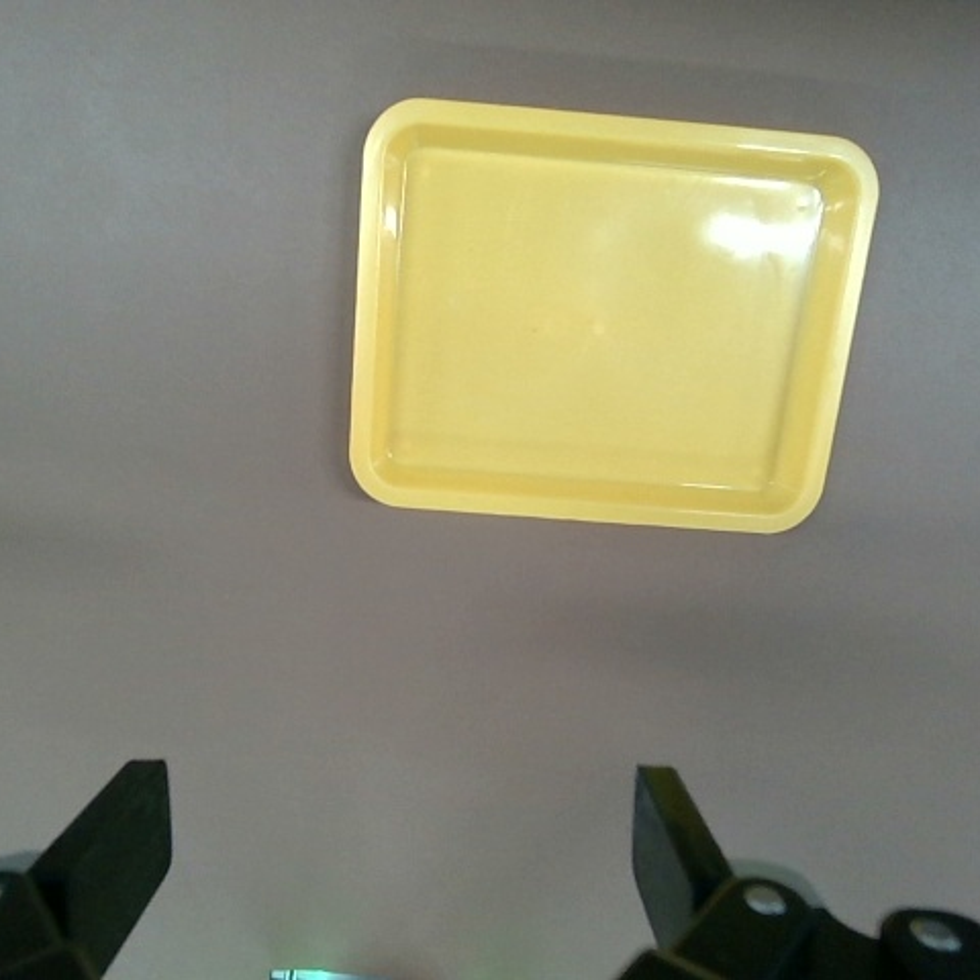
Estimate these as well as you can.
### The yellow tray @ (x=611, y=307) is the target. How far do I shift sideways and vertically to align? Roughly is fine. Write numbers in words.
right: twelve centimetres / up: fourteen centimetres

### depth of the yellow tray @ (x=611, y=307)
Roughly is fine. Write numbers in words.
fifty-five centimetres

